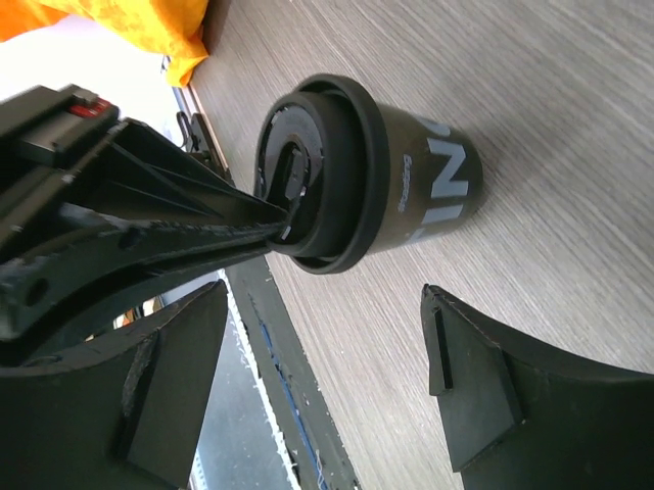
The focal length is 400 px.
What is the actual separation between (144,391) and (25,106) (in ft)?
0.336

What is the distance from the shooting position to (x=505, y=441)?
79 millimetres

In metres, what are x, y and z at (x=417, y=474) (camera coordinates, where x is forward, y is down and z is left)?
(0.285, 0.165, -0.064)

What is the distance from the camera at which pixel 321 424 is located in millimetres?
383

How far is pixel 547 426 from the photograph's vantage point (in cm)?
6.4

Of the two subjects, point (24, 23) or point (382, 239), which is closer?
point (382, 239)

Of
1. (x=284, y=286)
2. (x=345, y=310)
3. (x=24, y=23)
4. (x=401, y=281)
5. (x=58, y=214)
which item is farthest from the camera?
(x=24, y=23)

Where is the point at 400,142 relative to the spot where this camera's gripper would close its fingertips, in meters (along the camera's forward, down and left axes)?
(0.014, -0.060, -0.032)

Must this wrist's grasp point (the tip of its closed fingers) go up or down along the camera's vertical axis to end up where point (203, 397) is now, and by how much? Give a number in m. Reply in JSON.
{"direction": "down", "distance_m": 0.030}

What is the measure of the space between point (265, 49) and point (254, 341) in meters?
0.328

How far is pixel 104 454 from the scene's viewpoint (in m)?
0.071

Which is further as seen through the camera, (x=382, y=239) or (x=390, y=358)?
(x=390, y=358)

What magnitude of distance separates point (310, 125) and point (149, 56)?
2.271ft

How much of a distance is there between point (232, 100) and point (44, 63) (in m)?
0.388

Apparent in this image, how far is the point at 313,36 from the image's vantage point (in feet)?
1.139

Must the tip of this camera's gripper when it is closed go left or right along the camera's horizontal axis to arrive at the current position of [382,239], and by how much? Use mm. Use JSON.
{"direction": "right", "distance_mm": 27}

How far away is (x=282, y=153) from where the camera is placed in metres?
0.180

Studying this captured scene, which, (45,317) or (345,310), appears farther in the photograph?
(345,310)

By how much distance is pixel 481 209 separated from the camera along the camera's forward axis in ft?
0.749

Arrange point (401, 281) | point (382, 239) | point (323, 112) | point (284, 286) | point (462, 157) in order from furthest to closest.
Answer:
point (284, 286) > point (401, 281) > point (462, 157) > point (382, 239) > point (323, 112)

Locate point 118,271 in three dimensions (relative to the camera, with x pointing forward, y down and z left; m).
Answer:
(0.137, 0.009, 0.073)

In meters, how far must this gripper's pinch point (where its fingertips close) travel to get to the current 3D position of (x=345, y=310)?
0.194

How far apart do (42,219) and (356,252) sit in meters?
0.104

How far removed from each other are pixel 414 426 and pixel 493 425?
0.726 ft

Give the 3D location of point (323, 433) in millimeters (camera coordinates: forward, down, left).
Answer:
(381, 181, 5)

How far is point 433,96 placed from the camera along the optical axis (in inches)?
9.79

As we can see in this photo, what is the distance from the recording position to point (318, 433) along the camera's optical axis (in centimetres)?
38.8
